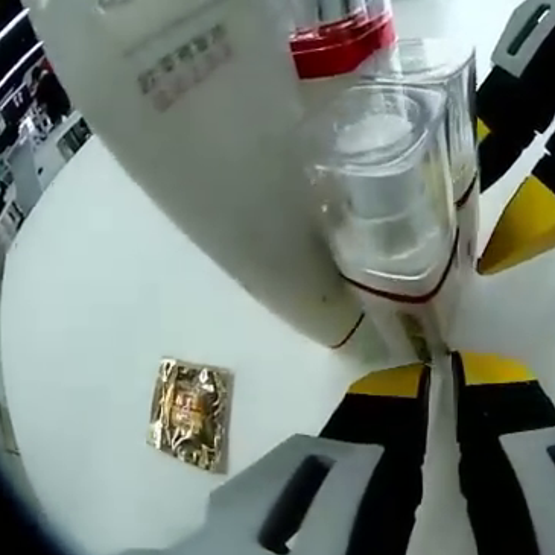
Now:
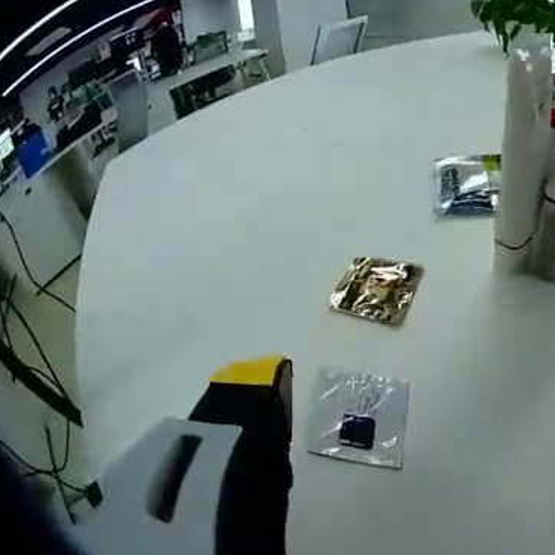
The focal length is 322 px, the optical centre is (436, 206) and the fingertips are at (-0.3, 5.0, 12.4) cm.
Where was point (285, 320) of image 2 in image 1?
[111, 478]
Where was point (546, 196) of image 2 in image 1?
[346, 276]
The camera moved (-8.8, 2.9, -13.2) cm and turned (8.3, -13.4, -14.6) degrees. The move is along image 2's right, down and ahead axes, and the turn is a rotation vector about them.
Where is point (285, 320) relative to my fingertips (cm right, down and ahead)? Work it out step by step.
In image 1: (111, 478)
Lens distortion: too large to triangulate
Depth by eye ≈ 23.0 cm
Right of the camera ≈ -12.3 cm
Down from the camera ≈ 9.3 cm
From the fingertips = (right, down, depth) - fingertips = (-12.3, 9.3, 23.0) - (-0.3, 5.0, 12.4) = (-12.0, 4.3, 10.6) cm
Between the fingers? no
